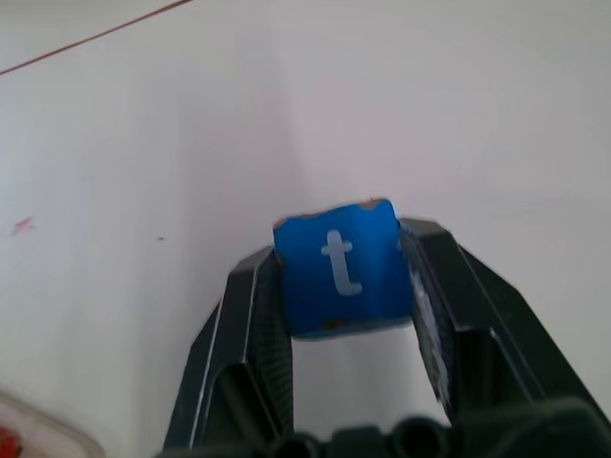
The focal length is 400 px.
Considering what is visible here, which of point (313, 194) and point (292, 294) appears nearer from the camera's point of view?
point (292, 294)

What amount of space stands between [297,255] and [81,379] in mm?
89

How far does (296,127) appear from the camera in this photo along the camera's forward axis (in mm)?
163

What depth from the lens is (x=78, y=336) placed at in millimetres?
134

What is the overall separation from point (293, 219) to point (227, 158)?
71mm

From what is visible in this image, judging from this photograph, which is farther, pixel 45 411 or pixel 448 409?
pixel 45 411

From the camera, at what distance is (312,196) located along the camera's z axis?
146 mm

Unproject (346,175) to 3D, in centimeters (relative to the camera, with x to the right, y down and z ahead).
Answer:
(1.5, -2.0, 14.9)

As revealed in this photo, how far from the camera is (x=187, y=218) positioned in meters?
0.150

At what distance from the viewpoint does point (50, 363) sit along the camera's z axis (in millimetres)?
130

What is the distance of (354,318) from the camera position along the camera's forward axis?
9.2 centimetres

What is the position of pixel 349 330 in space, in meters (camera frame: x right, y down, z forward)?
(0.010, 0.023, 0.092)

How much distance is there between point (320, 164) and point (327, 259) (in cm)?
6.6

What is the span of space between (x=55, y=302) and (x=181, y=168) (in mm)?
68

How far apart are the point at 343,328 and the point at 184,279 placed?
0.228 ft

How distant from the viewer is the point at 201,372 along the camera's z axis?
6.3 centimetres

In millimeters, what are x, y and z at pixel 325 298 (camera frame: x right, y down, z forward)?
(5, 16, 93)

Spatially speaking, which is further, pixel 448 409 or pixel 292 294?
pixel 292 294

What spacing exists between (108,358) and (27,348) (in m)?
0.030

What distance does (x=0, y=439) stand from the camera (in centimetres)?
12.0

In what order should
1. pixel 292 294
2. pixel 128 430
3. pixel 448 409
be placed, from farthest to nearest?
pixel 128 430, pixel 292 294, pixel 448 409

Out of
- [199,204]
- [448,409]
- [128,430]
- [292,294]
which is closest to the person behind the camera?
[448,409]

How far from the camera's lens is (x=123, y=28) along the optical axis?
20.8 cm
